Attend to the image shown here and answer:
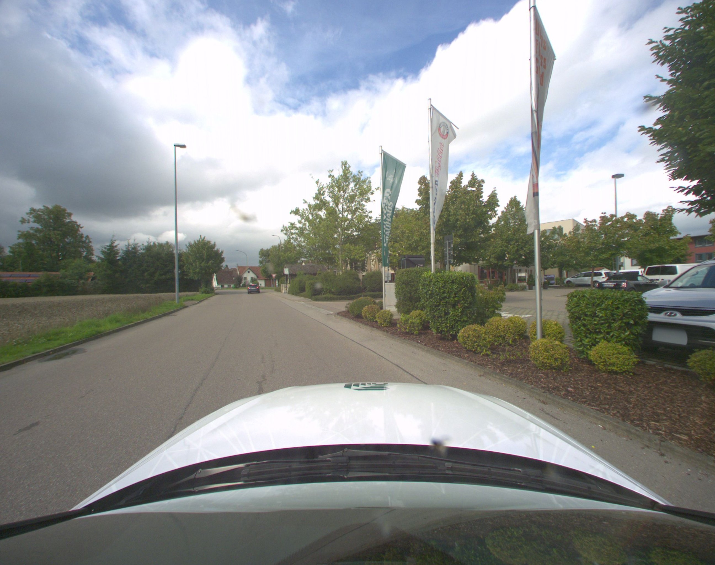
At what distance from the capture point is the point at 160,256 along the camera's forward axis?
44.4 metres

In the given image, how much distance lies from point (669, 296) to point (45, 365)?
1193 cm

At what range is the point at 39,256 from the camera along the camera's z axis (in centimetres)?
6015

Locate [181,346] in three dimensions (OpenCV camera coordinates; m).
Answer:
(-4.80, 1.71, 7.09)

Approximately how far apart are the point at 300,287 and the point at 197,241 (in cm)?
2614

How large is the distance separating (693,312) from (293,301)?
2149 centimetres

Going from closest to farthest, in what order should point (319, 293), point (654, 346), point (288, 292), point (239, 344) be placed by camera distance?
point (654, 346)
point (239, 344)
point (319, 293)
point (288, 292)

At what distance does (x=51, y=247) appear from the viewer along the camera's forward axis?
67.4 metres

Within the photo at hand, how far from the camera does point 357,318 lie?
34.0 feet

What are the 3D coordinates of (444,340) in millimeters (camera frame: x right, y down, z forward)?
(1822, 1312, 5966)

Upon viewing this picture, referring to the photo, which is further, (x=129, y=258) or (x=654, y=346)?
(x=129, y=258)

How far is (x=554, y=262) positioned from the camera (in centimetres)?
2850

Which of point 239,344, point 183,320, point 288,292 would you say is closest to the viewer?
point 239,344

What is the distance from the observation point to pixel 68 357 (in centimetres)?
622

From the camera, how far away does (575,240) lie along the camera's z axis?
59.4ft

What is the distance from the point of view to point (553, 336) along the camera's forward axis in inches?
197

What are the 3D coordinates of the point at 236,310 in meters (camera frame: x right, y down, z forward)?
(-7.89, 1.83, 16.77)

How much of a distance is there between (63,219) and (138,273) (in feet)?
165

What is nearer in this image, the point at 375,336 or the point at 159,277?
the point at 375,336

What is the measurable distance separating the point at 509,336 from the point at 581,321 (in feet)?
4.80

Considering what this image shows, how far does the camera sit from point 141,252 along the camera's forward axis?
42732 millimetres

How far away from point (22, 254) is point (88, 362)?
8737 centimetres

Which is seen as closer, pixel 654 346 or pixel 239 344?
pixel 654 346
